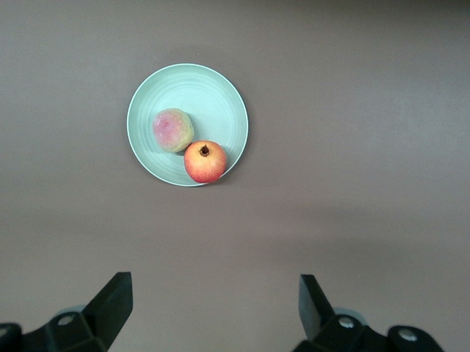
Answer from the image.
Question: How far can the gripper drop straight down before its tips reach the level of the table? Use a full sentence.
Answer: To bring its tips level with the table, the hand must descend 0.408m.

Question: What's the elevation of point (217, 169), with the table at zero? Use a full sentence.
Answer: Point (217, 169) is 0.058m above the table.

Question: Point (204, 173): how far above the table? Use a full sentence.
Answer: Measured up from the table, point (204, 173) is at 0.063m.

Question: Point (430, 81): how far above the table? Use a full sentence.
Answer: Measured up from the table, point (430, 81) is at 0.000m.

